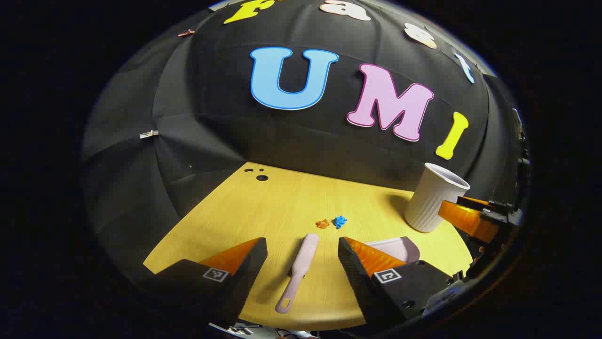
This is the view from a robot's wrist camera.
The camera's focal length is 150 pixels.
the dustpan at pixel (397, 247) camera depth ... 0.331 meters
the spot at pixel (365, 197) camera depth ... 0.619 meters
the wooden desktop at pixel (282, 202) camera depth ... 0.515 meters
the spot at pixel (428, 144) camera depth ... 0.508 meters
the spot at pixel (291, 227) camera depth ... 0.412 meters
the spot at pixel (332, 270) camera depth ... 0.284 meters
